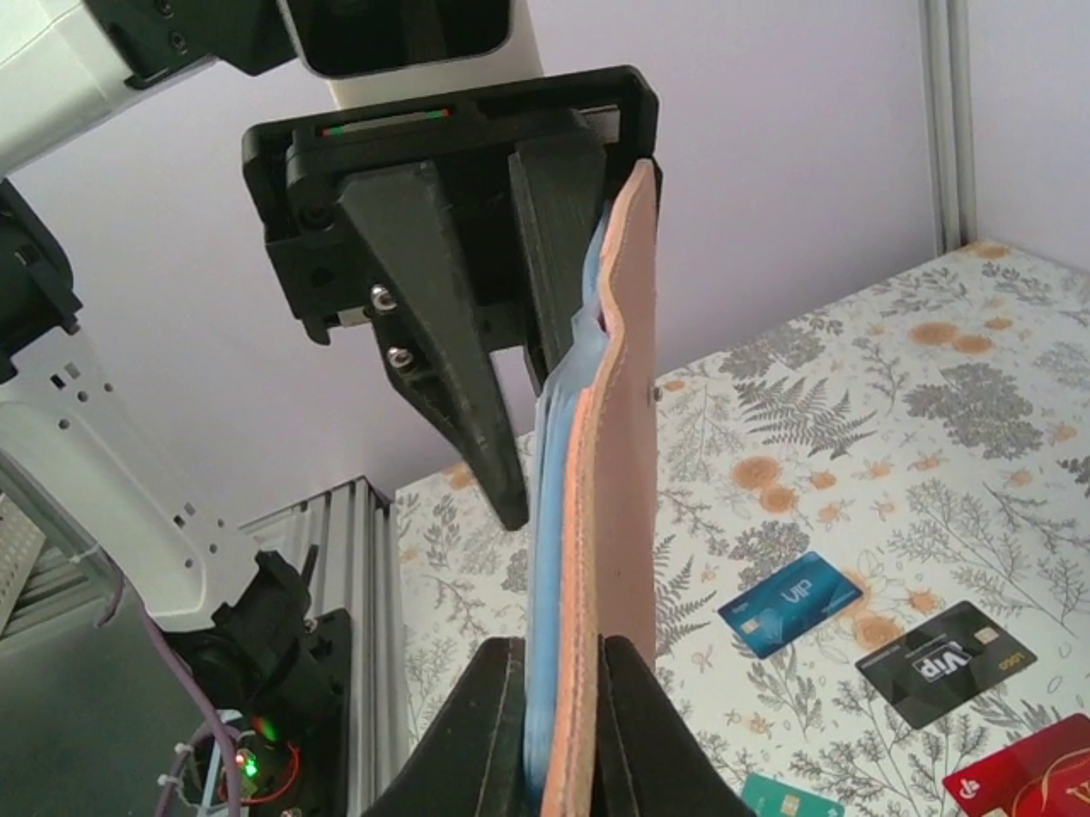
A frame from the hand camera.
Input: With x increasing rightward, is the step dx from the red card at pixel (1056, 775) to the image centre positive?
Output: no
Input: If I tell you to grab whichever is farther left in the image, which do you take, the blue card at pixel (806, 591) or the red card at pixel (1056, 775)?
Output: the blue card
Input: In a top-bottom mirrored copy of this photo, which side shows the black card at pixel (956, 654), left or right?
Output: right
